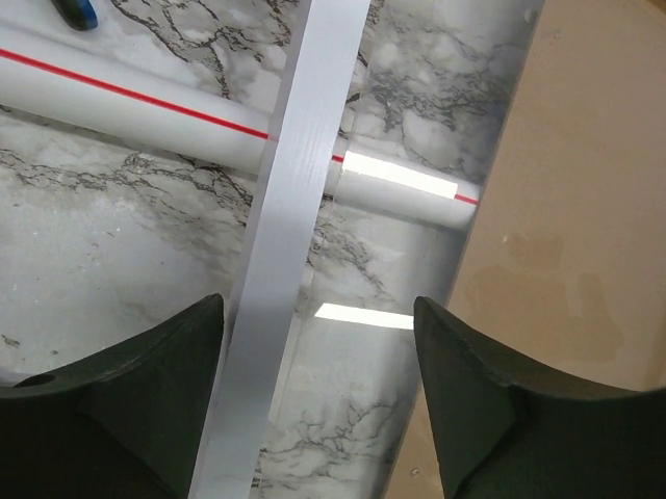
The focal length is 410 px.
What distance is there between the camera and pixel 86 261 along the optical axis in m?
0.156

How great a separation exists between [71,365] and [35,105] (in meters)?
0.095

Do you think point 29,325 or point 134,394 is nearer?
point 134,394

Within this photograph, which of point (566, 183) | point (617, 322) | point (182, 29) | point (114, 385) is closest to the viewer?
point (114, 385)

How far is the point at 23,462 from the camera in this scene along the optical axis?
58mm

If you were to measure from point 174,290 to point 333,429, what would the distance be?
0.104m

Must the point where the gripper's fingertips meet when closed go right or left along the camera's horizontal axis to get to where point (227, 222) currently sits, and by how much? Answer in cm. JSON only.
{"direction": "left", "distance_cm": 4.1}

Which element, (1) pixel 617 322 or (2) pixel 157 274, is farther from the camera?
(1) pixel 617 322

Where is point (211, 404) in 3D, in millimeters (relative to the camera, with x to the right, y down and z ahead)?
(-44, 53, 143)

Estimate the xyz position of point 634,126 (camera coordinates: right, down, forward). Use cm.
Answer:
(17.1, -7.4, 23.1)

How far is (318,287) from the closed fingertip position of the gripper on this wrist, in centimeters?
4.7

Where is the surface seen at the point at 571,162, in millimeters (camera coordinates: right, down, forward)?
(126, -49, 217)

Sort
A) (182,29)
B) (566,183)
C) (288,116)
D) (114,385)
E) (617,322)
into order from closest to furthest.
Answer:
(114,385), (288,116), (182,29), (566,183), (617,322)

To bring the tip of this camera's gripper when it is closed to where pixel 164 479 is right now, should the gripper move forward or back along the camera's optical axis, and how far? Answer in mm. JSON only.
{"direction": "back", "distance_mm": 50}

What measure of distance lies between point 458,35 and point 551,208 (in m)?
0.107

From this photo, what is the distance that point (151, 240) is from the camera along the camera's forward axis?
0.165m

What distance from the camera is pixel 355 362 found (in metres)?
0.207

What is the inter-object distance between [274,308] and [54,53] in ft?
0.352

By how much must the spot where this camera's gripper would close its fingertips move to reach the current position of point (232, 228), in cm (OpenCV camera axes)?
(-3.9, -3.0, 2.9)

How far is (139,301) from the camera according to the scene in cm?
16.5

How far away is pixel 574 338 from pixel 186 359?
0.222 metres

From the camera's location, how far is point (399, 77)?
208 mm

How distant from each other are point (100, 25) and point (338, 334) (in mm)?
164

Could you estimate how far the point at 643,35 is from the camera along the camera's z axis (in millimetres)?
222

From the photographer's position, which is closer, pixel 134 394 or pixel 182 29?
pixel 134 394

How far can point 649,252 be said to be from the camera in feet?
0.833

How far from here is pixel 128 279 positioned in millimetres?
162
